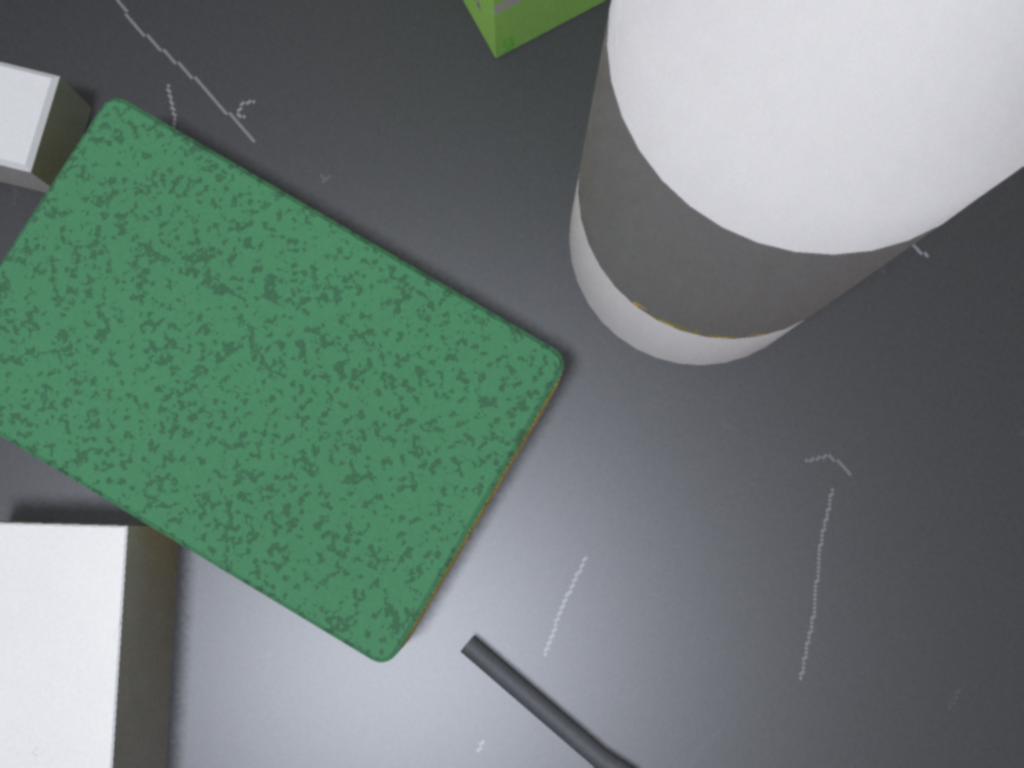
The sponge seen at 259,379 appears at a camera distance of 25 cm.
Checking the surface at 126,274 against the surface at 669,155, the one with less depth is the surface at 669,155.
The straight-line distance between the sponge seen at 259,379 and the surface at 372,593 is 5 cm.
